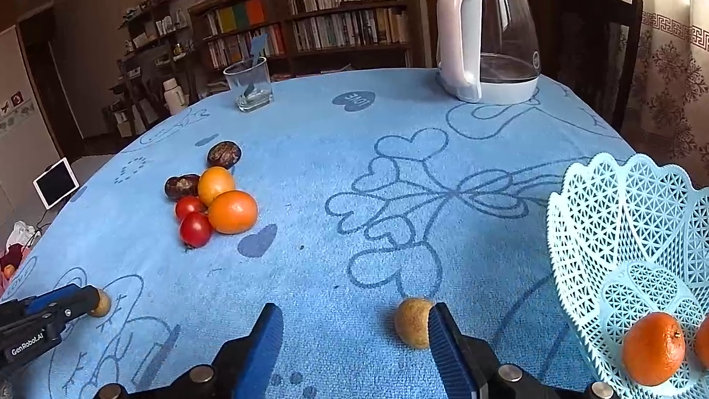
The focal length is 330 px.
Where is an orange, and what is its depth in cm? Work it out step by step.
Position in the image: (233, 212)
Endpoints: (228, 190), (237, 233)
Span in pixels = sqrt((237 - 228)^2 + (233 - 190)^2) = 44 px
True span: about 3.4 cm
Depth = focal length * true span / span in pixels = 330 * 3.4 / 44 = 25.5 cm
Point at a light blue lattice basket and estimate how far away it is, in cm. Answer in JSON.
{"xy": [623, 262], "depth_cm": 16.9}
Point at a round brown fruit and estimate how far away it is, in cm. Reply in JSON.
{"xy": [410, 315], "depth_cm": 15.6}
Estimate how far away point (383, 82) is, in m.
0.475
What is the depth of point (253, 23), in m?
1.835
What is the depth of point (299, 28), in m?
1.768
